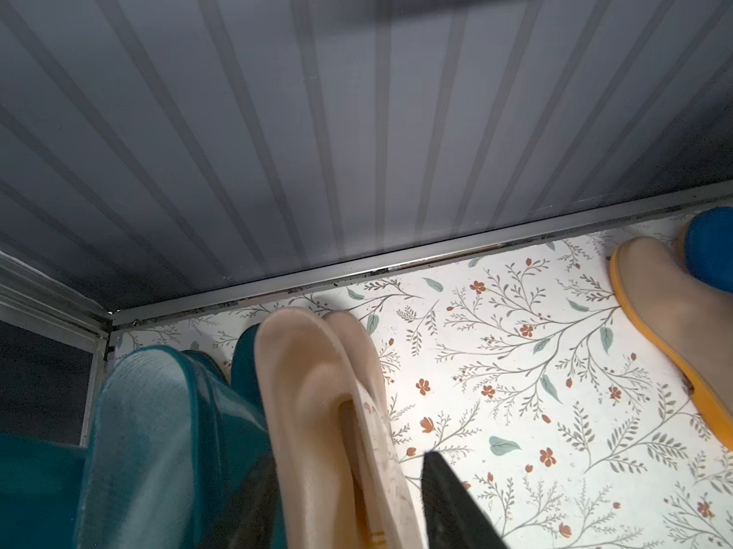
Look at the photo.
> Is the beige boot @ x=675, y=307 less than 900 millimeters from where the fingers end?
Yes.
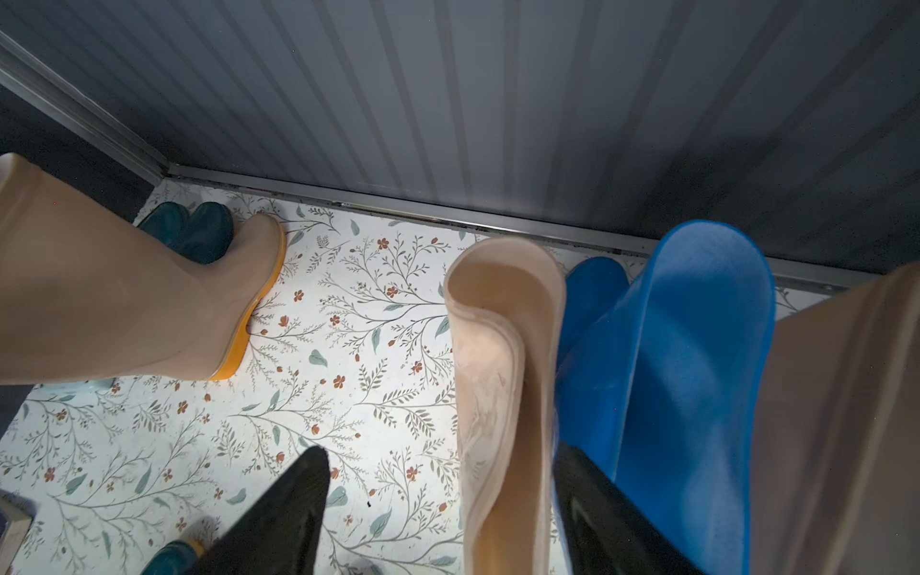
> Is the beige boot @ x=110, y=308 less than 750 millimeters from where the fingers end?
Yes.
